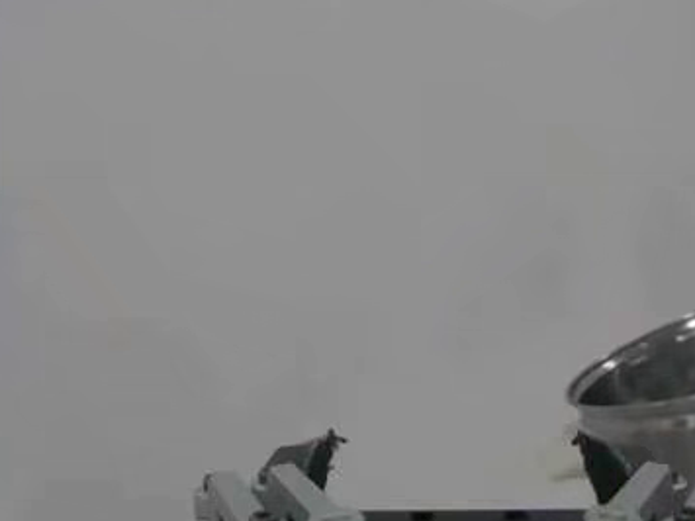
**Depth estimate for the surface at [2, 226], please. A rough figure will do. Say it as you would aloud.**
Seventy-three centimetres

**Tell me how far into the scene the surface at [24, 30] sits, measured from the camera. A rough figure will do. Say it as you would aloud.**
Seventy-two centimetres

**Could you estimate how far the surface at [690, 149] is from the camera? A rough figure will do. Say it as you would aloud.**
Sixty-eight centimetres

